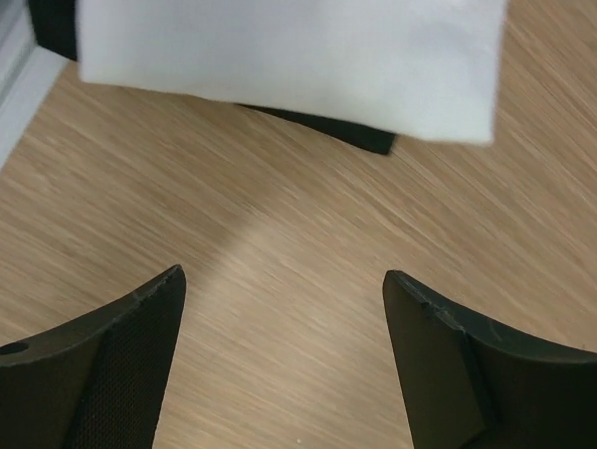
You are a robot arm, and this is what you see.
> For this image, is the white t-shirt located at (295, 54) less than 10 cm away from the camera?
No.
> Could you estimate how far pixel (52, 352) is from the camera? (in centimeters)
7.0 cm from the camera.
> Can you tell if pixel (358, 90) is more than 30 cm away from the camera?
No.
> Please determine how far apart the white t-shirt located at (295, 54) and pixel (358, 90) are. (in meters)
That's roughly 0.037 m.
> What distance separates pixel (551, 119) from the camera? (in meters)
It's about 0.287 m away.
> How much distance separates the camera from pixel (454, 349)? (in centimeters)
8.8 cm or so.
